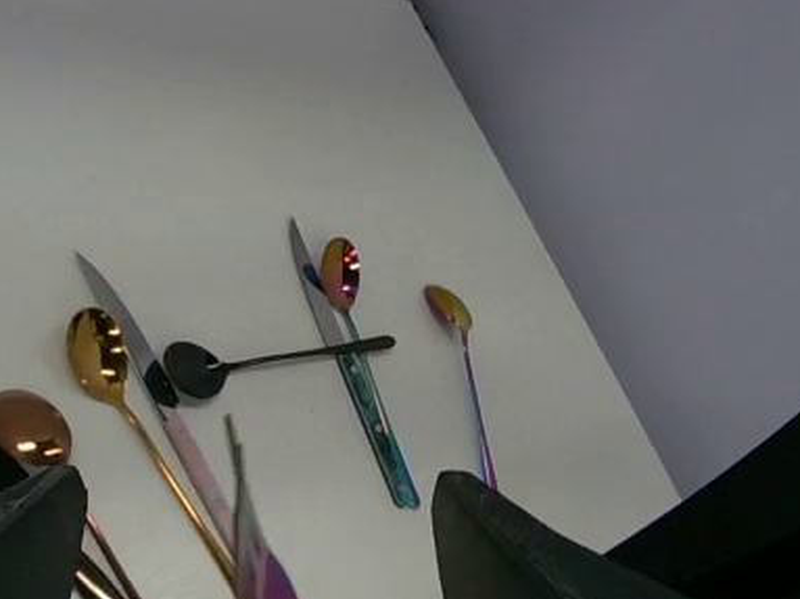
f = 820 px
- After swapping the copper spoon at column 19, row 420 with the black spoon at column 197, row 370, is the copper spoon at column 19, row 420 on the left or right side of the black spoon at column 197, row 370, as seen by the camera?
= right
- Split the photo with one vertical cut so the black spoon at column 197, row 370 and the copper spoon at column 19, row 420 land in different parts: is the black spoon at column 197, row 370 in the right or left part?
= right
